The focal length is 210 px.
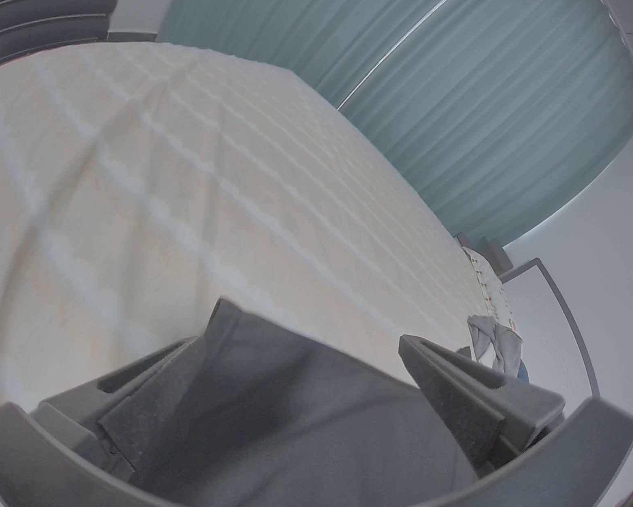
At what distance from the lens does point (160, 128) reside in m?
0.174

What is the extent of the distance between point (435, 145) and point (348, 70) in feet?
2.353

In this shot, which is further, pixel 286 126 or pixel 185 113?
pixel 286 126

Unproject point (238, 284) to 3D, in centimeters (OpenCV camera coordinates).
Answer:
(-6.2, 2.5, 16.2)

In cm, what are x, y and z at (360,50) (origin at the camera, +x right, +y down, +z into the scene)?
(28.8, -117.6, 90.0)

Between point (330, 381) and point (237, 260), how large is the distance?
12.8 cm

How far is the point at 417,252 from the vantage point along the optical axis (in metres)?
0.507

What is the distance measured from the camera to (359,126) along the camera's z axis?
119.4 centimetres

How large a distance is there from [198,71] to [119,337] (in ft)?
1.518

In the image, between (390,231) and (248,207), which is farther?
(390,231)

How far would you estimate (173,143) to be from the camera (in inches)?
6.99

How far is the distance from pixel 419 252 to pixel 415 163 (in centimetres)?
103.0

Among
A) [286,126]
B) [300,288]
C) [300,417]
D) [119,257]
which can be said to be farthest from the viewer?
[286,126]

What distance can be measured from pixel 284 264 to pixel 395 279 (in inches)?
8.69

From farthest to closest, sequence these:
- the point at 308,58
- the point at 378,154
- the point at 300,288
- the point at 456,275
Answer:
1. the point at 308,58
2. the point at 378,154
3. the point at 456,275
4. the point at 300,288

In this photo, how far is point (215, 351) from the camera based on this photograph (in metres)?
0.120

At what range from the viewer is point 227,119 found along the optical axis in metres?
0.264

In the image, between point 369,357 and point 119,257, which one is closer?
point 119,257

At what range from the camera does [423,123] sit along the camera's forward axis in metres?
1.089

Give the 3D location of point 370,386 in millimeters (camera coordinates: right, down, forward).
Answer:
(54, 129, 185)

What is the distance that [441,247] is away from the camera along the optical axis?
2.474 ft

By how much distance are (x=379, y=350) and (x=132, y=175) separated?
31.0cm

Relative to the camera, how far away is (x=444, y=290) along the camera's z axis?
0.517m
